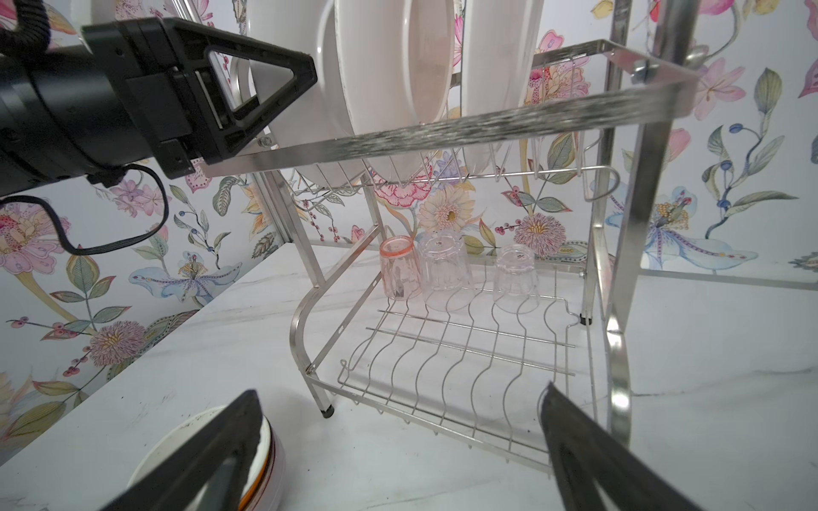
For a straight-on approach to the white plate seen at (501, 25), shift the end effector 5.2 centimetres to the right and 11.3 centimetres up.
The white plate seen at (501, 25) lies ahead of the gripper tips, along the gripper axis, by 10.6 centimetres.
